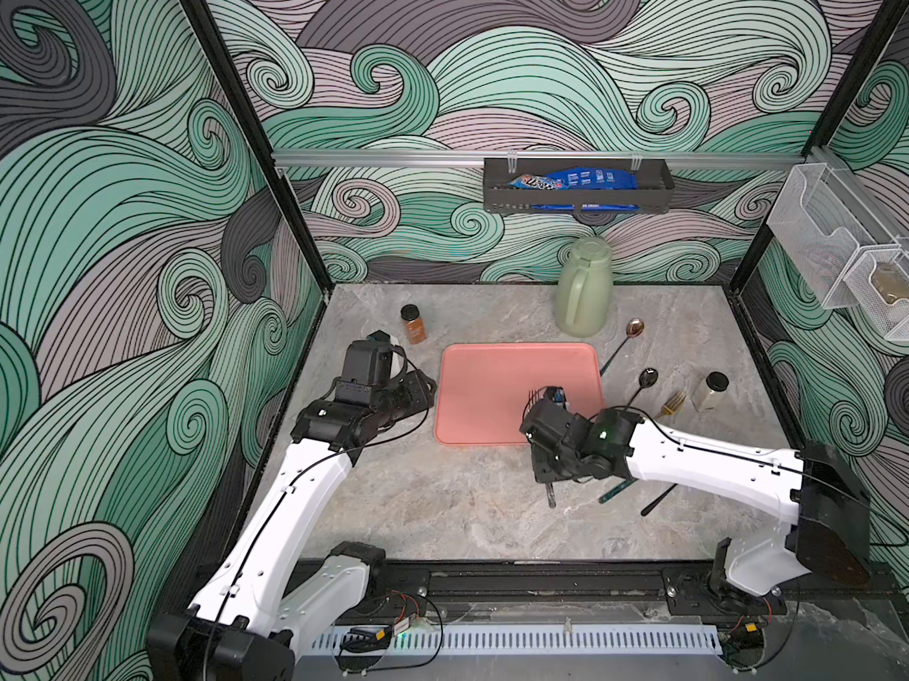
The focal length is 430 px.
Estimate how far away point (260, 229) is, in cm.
96.7
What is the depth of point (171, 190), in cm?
71.6
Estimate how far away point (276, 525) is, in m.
0.436
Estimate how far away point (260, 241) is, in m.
0.967
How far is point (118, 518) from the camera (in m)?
0.616
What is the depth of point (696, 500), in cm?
86.0
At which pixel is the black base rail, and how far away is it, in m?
(541, 584), 0.766 m
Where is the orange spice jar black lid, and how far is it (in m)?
(410, 312), 1.040 m
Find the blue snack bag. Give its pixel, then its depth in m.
(574, 178), 0.943 m
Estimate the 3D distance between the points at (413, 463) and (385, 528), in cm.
13.0
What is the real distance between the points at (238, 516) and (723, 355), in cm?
114.3
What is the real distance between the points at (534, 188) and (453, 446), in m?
0.572
